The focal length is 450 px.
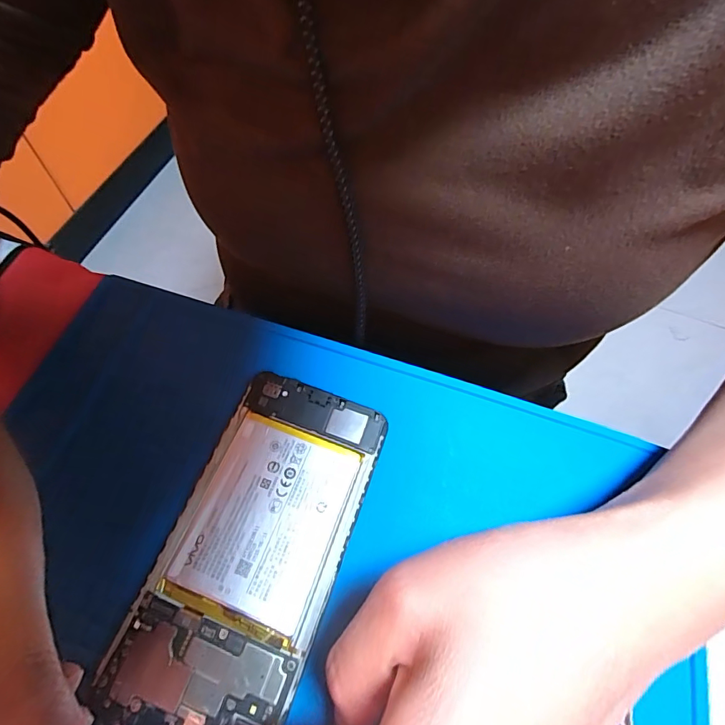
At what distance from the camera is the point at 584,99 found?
140mm

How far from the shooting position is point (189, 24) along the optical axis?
0.164m

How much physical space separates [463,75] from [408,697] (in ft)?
0.576

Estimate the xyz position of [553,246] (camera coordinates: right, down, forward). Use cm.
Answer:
(7.0, -4.3, 16.9)

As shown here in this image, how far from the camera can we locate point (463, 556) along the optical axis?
0.131 meters

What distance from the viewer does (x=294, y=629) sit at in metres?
0.171

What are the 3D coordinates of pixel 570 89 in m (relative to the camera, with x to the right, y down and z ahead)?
(0.063, -0.084, 0.141)

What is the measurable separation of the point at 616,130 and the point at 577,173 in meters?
0.016

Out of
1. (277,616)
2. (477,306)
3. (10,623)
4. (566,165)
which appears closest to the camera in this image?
(10,623)

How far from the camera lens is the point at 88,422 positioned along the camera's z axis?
20.7 centimetres

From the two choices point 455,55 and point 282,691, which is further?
point 282,691

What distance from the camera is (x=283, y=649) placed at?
16.8 cm

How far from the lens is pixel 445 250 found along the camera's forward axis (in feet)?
0.604

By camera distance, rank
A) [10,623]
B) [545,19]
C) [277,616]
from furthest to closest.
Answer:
[277,616], [545,19], [10,623]

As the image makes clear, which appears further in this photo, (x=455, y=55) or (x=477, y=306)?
(x=477, y=306)

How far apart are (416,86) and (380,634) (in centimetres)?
16.7

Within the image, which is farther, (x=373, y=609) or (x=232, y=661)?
(x=232, y=661)

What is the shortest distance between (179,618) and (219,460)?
63mm

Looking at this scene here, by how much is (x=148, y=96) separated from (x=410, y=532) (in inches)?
56.42

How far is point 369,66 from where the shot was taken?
145 mm

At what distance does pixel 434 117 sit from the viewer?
0.153 m

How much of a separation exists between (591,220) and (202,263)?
1239 mm

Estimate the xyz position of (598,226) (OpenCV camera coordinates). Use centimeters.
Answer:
(8.2, -4.8, 16.2)
